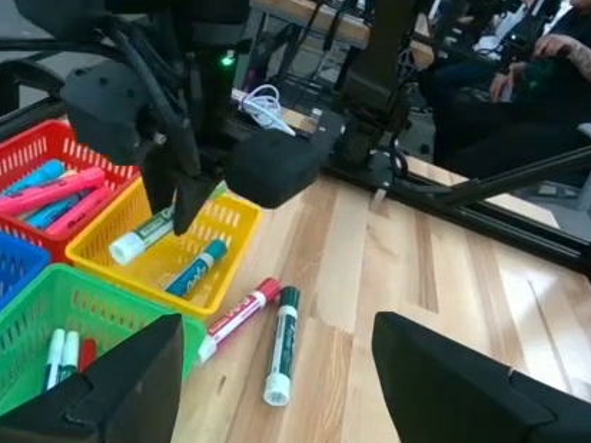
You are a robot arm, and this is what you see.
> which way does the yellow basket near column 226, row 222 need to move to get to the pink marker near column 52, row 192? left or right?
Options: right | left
left
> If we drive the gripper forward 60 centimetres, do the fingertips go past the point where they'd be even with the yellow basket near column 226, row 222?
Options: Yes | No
Yes
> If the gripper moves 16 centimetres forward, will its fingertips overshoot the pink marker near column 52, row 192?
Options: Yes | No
No
